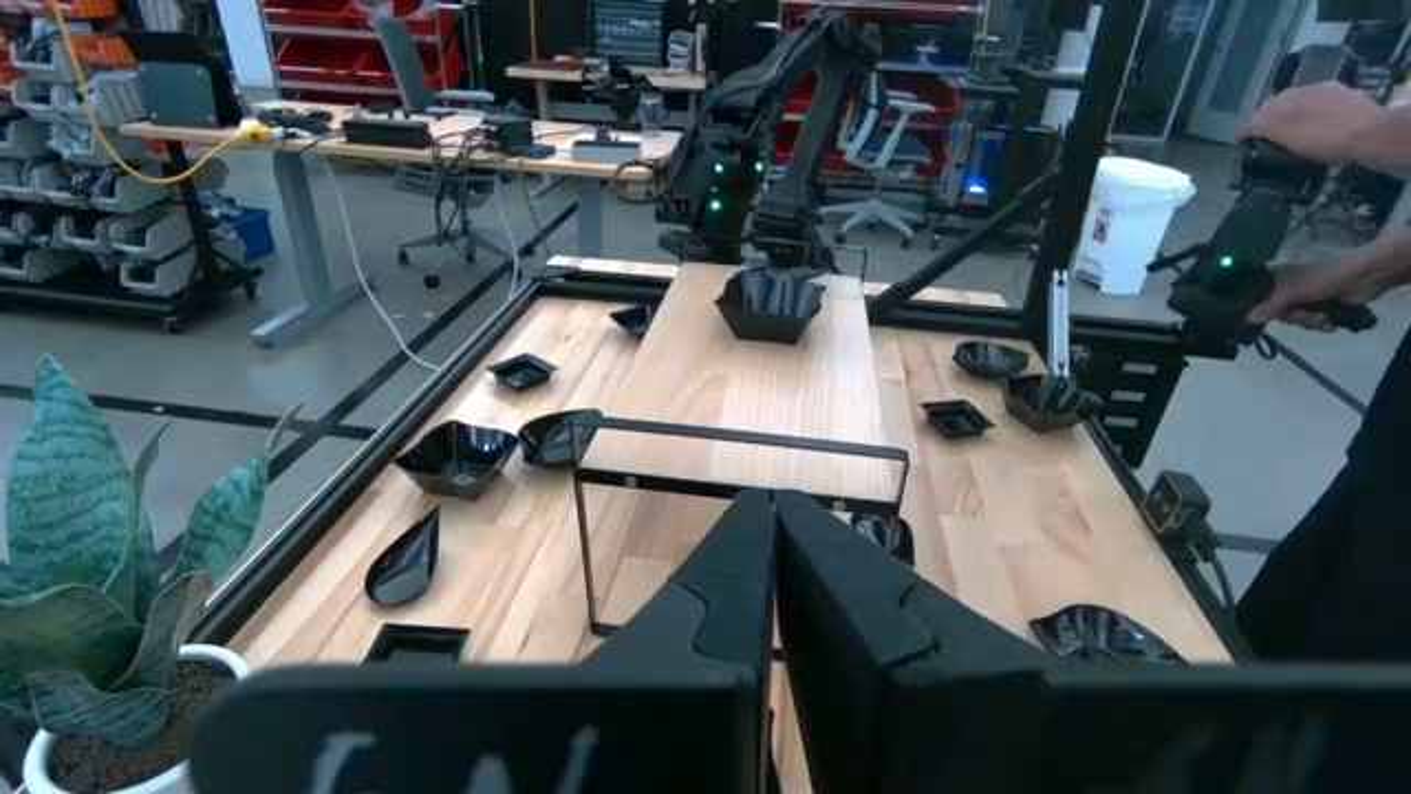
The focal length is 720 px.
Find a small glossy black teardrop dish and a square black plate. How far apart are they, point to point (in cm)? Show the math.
Small glossy black teardrop dish: at (404, 565), depth ≈ 55.1 cm
Square black plate: at (953, 415), depth ≈ 79.9 cm
Gap in the image plane ≈ 52.0 cm
Depth gap = 79.9 − 55.1 = 24.8 cm
Distance = √(gap in the image plane² + depth gap²) = √(52.0² + 24.8²) = 57.6 cm
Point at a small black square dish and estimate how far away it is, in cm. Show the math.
Pixel: (457, 455)
Edge pixels: (424, 490), (486, 428)
Size in pixels = √((486 − 424)² + (490 − 428)²) = 88 px
Real size ≈ 8.4 cm
Distance = focal length × real size / size in pixels = 720 × 8.4 / 88 = 68.7 cm
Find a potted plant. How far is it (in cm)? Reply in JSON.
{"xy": [115, 687], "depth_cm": 33.5}
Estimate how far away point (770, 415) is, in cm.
50.8
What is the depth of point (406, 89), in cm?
290.0
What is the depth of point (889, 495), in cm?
42.9
